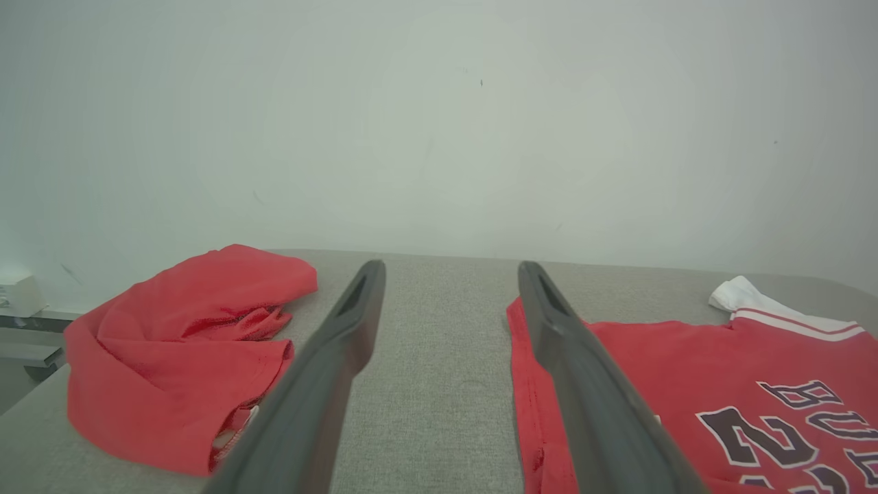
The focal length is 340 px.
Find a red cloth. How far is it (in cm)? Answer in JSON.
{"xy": [171, 356], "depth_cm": 24.8}
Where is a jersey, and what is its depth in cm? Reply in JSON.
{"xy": [685, 370], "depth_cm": 29.0}
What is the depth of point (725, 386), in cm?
27.6
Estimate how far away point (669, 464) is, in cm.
5.2
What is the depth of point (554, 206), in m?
0.644
